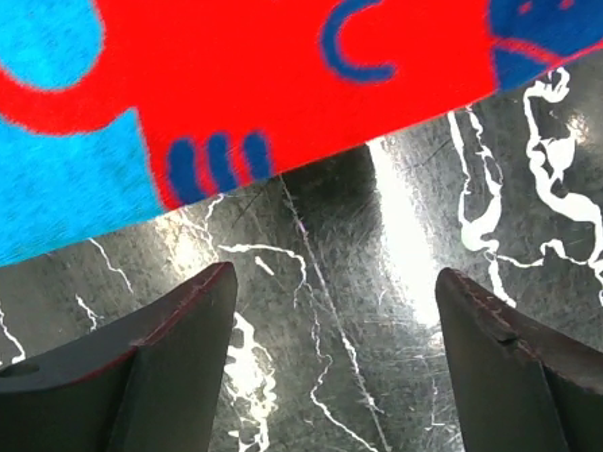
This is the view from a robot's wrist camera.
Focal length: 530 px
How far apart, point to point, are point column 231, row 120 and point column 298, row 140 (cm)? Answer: 2.8
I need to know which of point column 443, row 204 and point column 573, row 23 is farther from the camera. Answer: point column 443, row 204
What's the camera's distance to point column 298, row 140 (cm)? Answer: 21.1
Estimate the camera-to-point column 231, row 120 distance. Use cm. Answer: 21.2
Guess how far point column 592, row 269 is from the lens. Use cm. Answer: 23.9
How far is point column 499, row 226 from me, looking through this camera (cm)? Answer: 23.4
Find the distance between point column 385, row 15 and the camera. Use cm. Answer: 20.4
